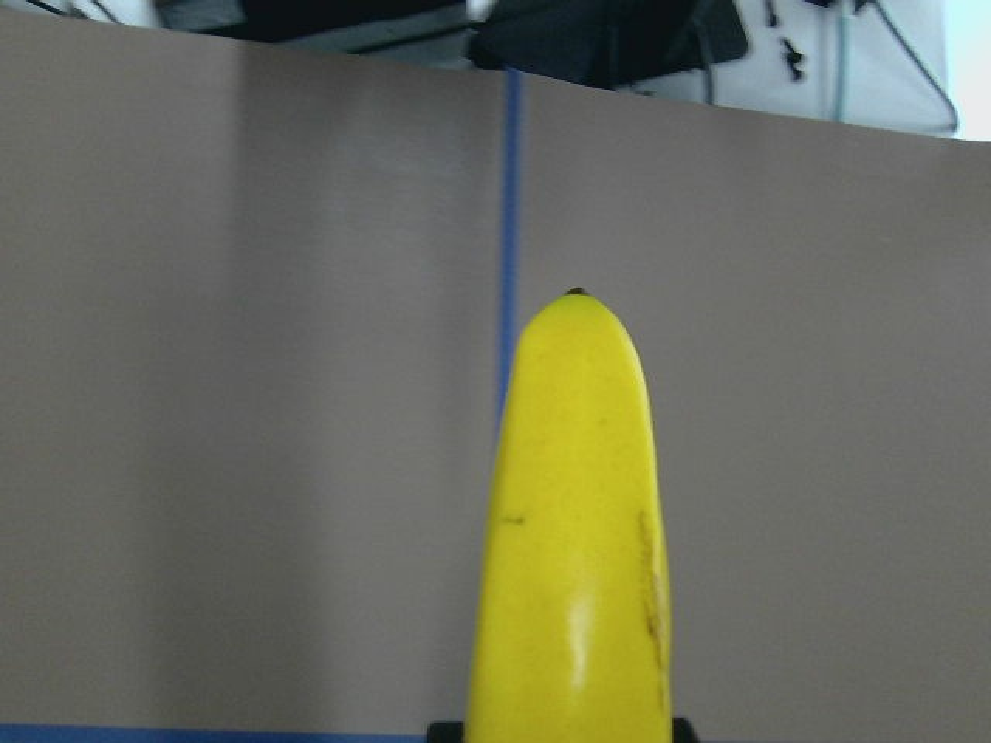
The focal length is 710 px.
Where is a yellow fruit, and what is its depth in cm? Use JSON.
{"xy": [573, 633], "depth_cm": 12.3}
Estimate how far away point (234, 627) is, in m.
0.394
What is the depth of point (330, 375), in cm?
41.8
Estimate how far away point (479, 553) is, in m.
0.421
